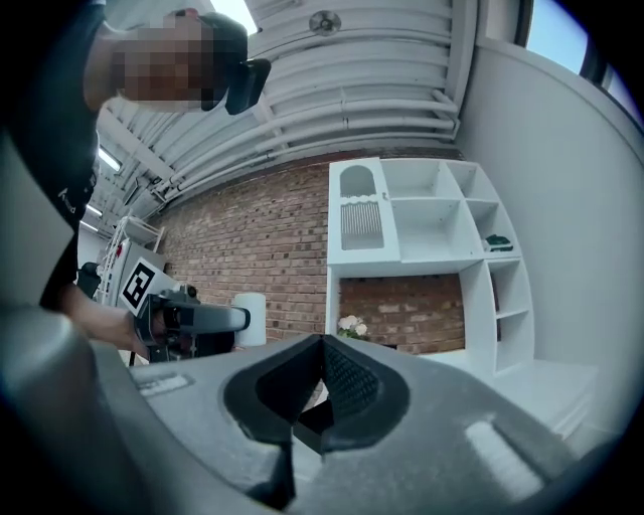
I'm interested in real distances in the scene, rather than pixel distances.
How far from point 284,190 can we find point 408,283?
4.301 feet

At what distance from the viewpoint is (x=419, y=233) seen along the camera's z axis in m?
0.86

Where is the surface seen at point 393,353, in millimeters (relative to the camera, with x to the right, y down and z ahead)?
(41, 56, 75)

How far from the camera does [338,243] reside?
67.4cm

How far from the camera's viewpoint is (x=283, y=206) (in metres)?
1.30

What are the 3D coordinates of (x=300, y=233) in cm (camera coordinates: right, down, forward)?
(-17.5, -17.8, 115.3)

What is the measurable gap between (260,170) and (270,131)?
531 mm

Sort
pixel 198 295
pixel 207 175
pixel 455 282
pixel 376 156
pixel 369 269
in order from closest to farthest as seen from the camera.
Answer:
pixel 369 269 → pixel 455 282 → pixel 198 295 → pixel 376 156 → pixel 207 175

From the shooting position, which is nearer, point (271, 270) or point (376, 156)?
point (271, 270)

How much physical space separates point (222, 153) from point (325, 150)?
1256 mm

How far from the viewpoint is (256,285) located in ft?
3.56

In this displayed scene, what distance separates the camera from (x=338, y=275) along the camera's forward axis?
85.0 centimetres

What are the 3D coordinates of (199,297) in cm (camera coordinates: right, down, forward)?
(-116.7, 38.2, 118.5)

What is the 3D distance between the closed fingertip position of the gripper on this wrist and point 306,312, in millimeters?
889

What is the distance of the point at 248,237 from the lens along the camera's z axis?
1.27m

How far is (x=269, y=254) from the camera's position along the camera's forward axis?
1153 millimetres

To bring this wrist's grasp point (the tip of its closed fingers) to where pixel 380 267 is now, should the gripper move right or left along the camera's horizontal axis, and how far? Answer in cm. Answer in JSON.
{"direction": "right", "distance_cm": 27.2}

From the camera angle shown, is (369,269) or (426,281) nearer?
(369,269)

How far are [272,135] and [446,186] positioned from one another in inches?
67.75

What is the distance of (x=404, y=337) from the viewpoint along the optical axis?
0.75 meters

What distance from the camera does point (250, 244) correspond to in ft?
4.05

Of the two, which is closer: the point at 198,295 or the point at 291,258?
the point at 291,258

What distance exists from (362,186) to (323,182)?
60.9 centimetres

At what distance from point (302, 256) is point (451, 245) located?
97.4 cm

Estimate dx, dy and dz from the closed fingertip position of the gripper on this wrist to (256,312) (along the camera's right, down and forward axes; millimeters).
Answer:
(-70, 11, 55)

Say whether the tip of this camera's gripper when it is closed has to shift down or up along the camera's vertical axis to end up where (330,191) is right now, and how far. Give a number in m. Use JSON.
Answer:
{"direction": "up", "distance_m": 0.412}

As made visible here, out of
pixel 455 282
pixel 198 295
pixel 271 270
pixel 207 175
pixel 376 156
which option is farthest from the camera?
pixel 207 175
